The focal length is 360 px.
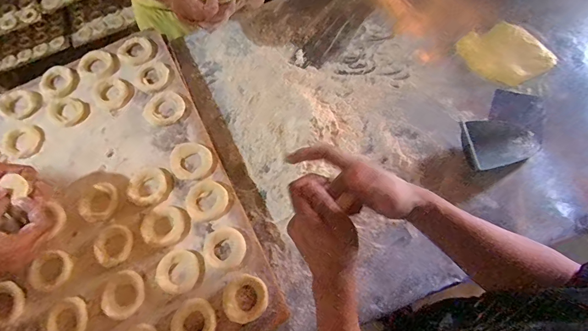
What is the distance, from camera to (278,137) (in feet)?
2.07

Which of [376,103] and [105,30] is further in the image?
[105,30]

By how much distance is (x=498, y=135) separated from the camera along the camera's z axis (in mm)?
595

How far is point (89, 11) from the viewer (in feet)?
5.44

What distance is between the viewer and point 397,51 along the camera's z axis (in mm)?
681

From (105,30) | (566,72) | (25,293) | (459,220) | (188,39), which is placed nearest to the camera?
(459,220)

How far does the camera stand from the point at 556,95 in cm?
61.1

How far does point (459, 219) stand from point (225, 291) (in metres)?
0.33

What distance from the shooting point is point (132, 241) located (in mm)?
551

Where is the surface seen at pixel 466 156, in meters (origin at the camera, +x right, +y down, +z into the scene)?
(0.283, -0.014, 0.591)

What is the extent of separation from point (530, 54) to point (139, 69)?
0.71 meters

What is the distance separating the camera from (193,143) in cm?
61.2

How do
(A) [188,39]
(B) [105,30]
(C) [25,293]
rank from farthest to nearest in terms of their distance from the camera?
(B) [105,30]
(A) [188,39]
(C) [25,293]

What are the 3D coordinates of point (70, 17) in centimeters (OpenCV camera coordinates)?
(-102.7, -67.6, 164.9)

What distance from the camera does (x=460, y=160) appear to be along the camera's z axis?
1.941ft

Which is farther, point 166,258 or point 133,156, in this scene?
point 133,156

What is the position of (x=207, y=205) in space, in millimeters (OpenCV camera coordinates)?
(-137, 63, 572)

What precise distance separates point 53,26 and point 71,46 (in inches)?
5.39

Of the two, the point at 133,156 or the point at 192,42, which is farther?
the point at 192,42

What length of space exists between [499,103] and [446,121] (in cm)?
9.4

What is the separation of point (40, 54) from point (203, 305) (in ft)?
5.62

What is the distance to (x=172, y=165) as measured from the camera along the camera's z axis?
0.60m

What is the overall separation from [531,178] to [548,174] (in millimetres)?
27
